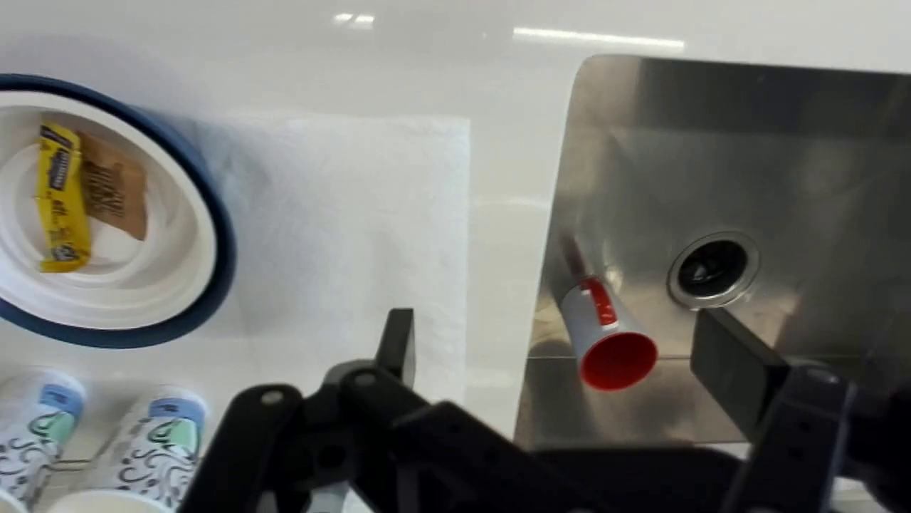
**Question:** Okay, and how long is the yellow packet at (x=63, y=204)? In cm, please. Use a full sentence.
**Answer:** From one end to the other, the yellow packet at (x=63, y=204) is roughly 9.5 cm.

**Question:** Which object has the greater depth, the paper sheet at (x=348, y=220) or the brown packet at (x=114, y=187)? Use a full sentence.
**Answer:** Between the paper sheet at (x=348, y=220) and the brown packet at (x=114, y=187), the more distant from the lens is the paper sheet.

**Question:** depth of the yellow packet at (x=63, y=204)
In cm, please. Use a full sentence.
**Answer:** From the lens, the yellow packet at (x=63, y=204) is about 32.2 cm away.

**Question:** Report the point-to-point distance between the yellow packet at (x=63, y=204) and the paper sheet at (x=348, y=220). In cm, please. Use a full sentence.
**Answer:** Measured point to point, the yellow packet at (x=63, y=204) and the paper sheet at (x=348, y=220) are 17.4 cm apart.

